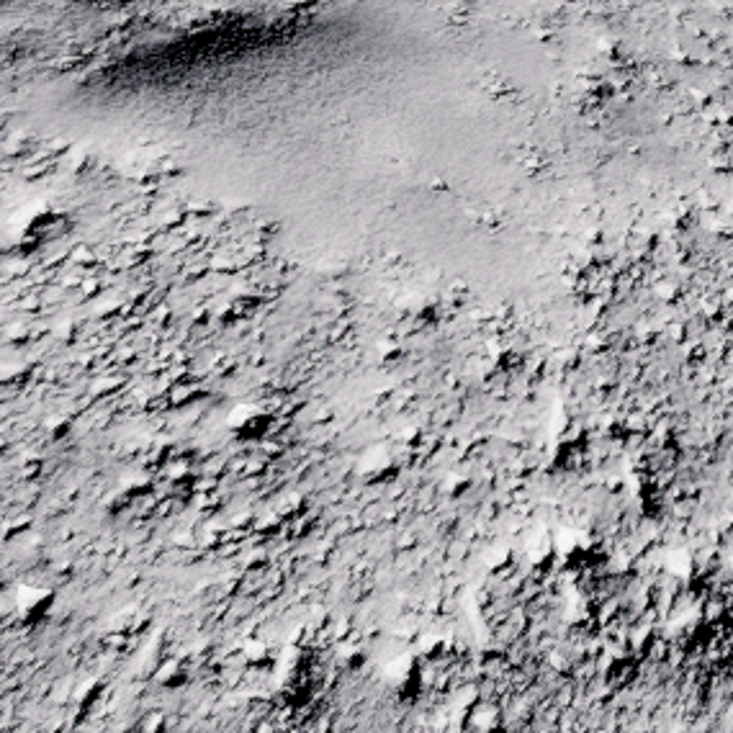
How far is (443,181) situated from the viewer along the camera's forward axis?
2.73m

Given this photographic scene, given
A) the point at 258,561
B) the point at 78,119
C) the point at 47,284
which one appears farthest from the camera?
the point at 78,119

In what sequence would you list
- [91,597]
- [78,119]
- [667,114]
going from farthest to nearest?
[667,114], [78,119], [91,597]

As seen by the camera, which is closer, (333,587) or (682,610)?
(333,587)

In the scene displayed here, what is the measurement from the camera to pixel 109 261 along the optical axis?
229 cm

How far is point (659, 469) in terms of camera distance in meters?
2.42

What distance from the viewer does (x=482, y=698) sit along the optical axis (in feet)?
6.68

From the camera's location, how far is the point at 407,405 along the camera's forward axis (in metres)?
2.32

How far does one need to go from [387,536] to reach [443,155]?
4.34 feet

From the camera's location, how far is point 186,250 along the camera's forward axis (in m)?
2.36

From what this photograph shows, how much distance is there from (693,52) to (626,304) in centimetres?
149

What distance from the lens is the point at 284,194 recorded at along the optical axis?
254 cm

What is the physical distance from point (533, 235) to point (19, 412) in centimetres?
165

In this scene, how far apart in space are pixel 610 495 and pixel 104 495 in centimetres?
132

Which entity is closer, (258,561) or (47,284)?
(258,561)

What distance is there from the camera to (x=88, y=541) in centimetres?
196

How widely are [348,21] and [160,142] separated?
0.98 meters

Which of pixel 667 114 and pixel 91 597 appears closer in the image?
pixel 91 597

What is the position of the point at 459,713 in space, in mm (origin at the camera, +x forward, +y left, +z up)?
(2008, -195, -732)

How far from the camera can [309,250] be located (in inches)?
97.0

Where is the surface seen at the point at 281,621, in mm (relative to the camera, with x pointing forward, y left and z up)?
(1992, 199, -546)

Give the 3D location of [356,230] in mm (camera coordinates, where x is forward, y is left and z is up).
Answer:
(2542, 37, 442)

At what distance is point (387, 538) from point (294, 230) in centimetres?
94
